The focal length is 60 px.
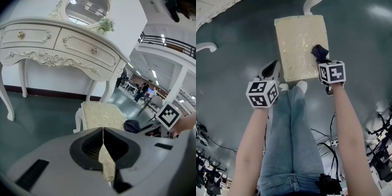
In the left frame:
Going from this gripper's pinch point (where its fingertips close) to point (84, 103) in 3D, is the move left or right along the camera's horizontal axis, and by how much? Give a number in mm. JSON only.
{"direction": "left", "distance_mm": 90}

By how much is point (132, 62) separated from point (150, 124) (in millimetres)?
5720

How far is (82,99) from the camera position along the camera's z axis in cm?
99.2

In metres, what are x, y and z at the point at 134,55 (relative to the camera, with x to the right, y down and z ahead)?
(2.509, -3.020, 3.022)

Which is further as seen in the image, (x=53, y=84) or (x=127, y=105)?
(x=127, y=105)

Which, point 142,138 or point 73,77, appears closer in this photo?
point 142,138

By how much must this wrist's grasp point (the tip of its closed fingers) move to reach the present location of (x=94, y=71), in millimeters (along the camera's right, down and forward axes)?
(-39, -219, 224)

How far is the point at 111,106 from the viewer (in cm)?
35.4

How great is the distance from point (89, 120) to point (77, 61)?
12.03 inches

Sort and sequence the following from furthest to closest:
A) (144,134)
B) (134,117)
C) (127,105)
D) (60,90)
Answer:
(127,105), (134,117), (60,90), (144,134)

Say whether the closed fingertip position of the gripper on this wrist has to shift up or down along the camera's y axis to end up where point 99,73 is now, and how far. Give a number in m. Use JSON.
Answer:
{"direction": "up", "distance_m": 0.212}

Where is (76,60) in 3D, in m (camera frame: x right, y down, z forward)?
(-0.119, -0.204, 0.276)

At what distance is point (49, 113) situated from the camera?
0.561 m

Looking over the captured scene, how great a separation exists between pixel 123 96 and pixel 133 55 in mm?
3444

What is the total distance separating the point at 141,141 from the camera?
0.044 meters

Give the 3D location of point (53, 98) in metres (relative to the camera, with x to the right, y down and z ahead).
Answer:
(-0.665, 0.008, 0.740)

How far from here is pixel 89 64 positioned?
0.307m

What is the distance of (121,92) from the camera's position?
112.49 inches

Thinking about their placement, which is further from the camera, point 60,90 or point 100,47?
point 60,90

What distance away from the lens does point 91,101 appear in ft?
1.062

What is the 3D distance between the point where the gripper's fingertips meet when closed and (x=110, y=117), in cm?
16.8

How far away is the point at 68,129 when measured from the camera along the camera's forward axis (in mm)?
523

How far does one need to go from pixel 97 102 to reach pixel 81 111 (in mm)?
101

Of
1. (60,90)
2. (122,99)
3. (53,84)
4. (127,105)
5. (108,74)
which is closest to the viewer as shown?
(108,74)

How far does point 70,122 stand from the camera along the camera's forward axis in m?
0.597

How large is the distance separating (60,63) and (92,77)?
8.02 inches

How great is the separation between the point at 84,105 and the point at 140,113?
6.939ft
